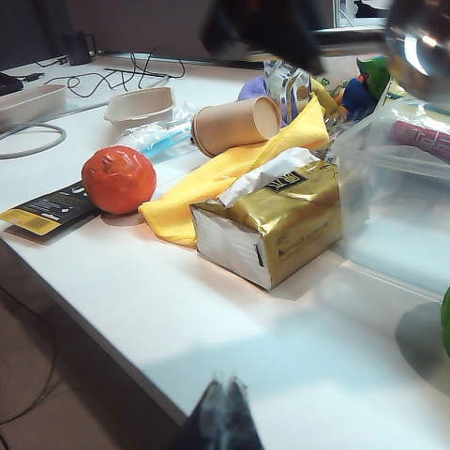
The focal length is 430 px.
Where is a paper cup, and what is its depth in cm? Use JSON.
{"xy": [250, 121], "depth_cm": 51.0}
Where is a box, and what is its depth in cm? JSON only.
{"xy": [426, 219], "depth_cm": 29.4}
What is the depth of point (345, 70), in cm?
60.3
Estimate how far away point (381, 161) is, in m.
0.29
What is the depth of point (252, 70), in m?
1.03
